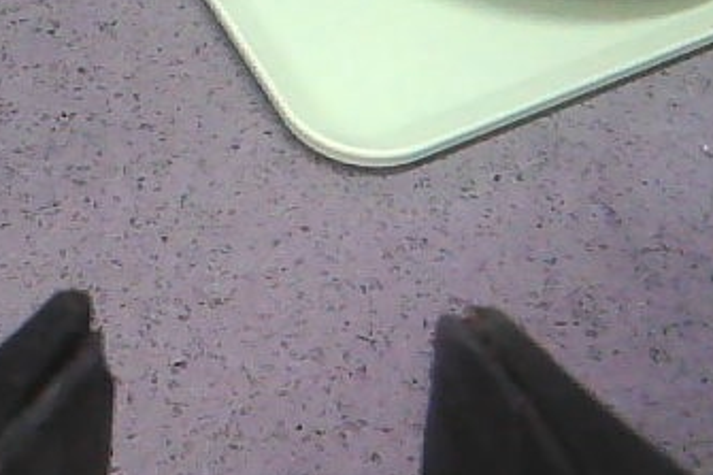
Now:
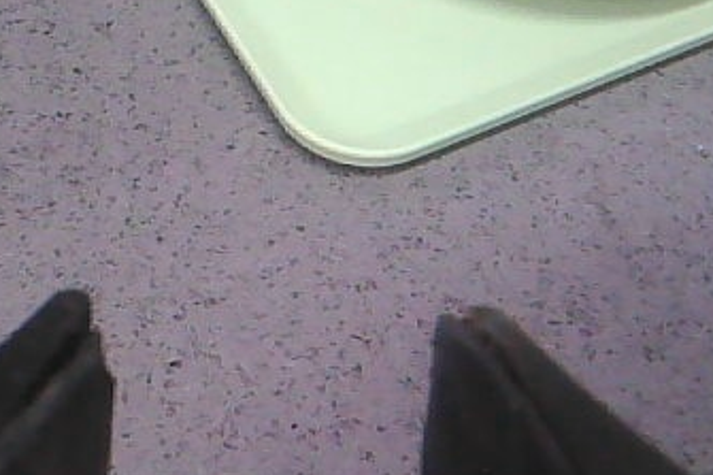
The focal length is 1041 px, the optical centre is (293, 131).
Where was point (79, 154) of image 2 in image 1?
[84, 154]
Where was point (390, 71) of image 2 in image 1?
[395, 71]
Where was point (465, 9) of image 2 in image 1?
[469, 9]
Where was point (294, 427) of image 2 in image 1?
[300, 428]
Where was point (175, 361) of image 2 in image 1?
[180, 361]
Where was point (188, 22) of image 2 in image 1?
[192, 21]
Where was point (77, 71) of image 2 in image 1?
[81, 70]
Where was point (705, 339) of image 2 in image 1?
[711, 340]
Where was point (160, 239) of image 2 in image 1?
[165, 239]
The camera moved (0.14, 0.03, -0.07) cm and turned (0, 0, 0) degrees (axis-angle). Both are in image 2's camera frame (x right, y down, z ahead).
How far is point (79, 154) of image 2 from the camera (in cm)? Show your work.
In image 1: (84, 154)
Lens distortion: small
With the camera's turn undone = (84, 154) rotated by (0, 0, 0) degrees = (84, 154)
Parallax in x = 84 - 79 = 5 px, too small to triangulate
Estimated depth ≈ 34.9 cm
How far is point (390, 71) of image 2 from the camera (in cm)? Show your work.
In image 1: (395, 71)
Lens distortion: small
With the camera's turn undone = (395, 71) rotated by (0, 0, 0) degrees = (395, 71)
Parallax in x = 395 - 390 = 5 px, too small to triangulate
Estimated depth ≈ 37.8 cm
